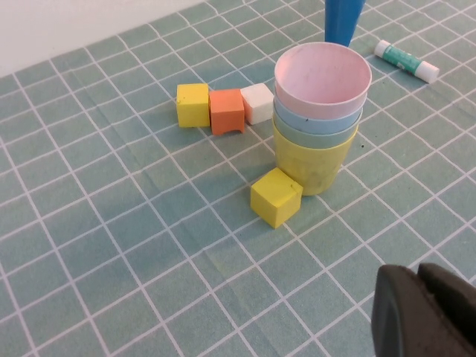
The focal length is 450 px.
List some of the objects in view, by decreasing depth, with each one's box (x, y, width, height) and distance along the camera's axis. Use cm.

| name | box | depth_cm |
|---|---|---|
| glue stick | [374, 40, 66, 43] | 57.2 |
| white cube | [241, 83, 33, 42] | 52.2 |
| blue cup | [325, 0, 40, 47] | 52.1 |
| yellow cube | [176, 84, 34, 43] | 51.2 |
| orange cube | [210, 89, 35, 46] | 50.1 |
| yellow cube | [251, 168, 52, 60] | 42.1 |
| yellow cup | [273, 123, 85, 73] | 41.7 |
| pink cup | [274, 42, 98, 78] | 40.8 |
| blue cup | [274, 96, 90, 39] | 37.2 |

